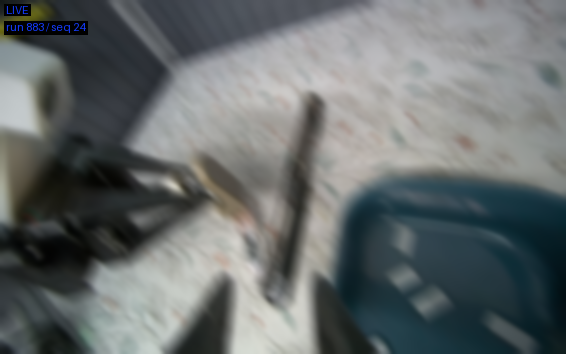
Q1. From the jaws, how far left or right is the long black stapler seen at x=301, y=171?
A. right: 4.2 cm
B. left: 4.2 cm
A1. A

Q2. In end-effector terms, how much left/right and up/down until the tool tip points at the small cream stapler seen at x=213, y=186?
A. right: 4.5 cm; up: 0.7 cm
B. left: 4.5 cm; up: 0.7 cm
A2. B

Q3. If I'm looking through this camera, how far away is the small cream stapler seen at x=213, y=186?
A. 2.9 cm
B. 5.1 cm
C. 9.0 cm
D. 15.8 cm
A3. D

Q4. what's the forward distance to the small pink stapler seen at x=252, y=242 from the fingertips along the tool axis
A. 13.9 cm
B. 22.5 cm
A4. A

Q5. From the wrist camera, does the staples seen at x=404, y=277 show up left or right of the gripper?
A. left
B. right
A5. B

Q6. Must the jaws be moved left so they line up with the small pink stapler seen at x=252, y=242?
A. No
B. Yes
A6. B

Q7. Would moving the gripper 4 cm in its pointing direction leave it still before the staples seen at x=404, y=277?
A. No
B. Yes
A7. B

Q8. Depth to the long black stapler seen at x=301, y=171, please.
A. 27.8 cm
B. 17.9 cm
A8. A

